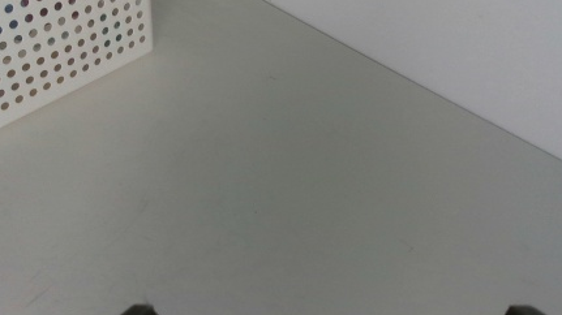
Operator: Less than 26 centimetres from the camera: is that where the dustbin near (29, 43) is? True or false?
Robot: False.
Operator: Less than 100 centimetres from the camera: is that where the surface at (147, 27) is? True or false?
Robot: True.
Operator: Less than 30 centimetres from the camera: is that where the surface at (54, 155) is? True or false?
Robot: False.
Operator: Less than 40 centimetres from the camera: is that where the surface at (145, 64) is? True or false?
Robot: False.
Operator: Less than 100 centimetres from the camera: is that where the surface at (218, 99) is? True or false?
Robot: True.
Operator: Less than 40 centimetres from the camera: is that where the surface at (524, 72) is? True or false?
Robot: False.
